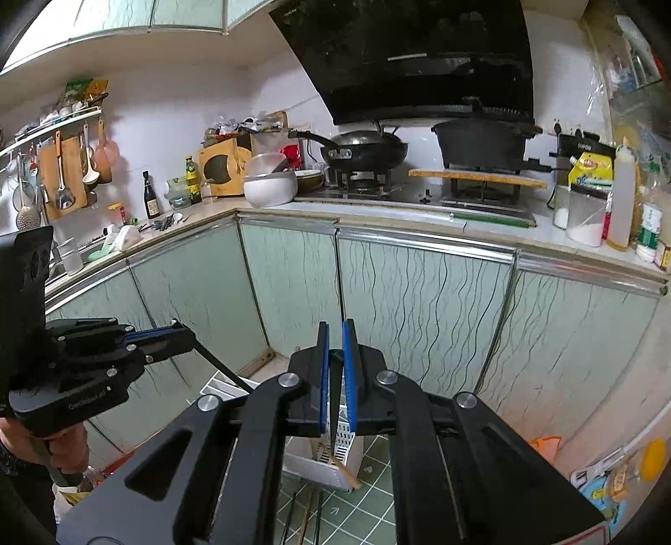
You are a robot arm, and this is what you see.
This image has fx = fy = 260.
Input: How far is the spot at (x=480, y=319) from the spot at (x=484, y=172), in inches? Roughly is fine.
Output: Approximately 15in.
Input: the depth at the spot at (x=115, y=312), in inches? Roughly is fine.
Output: Maybe 23in.
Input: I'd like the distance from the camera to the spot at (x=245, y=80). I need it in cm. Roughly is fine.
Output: 129cm.
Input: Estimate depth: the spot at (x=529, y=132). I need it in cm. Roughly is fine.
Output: I'd estimate 45cm.
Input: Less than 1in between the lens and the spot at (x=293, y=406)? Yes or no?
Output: no
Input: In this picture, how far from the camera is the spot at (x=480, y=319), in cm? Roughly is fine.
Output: The spot at (x=480, y=319) sits about 51cm away.
